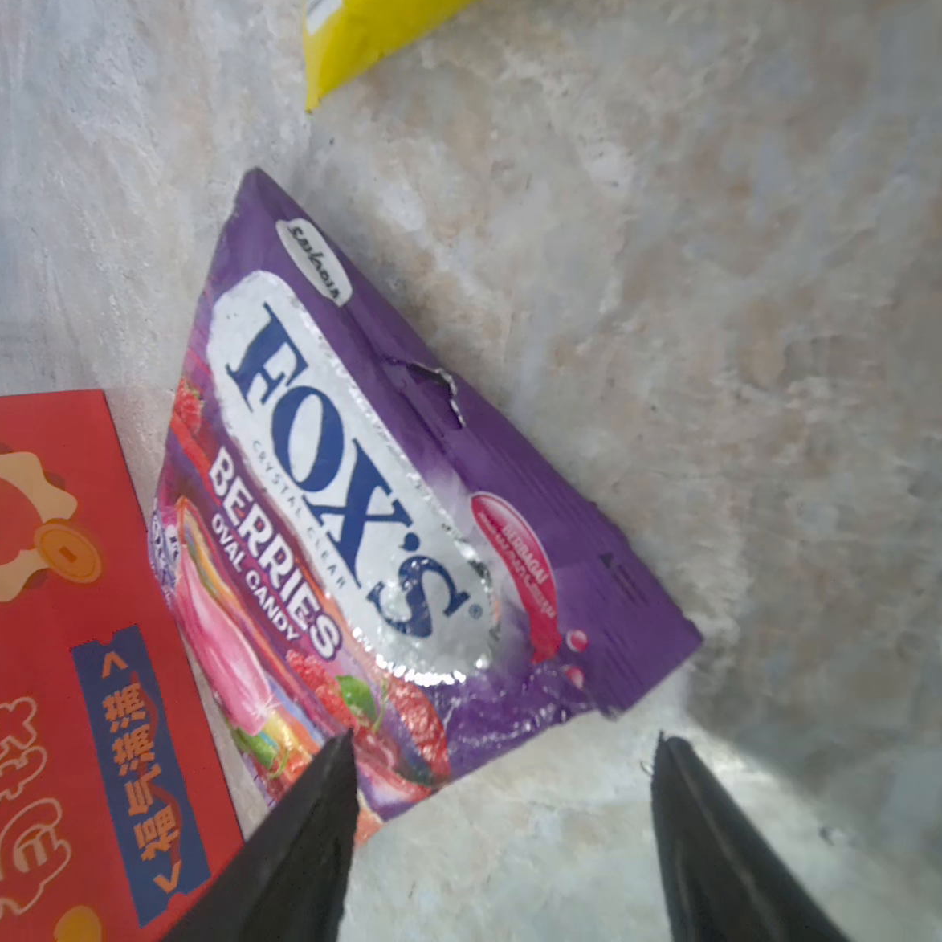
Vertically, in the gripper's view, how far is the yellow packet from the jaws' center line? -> 11.1 centimeters up
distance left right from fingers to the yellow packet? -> 2.3 centimeters to the left
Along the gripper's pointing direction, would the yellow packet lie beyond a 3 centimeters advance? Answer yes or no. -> yes
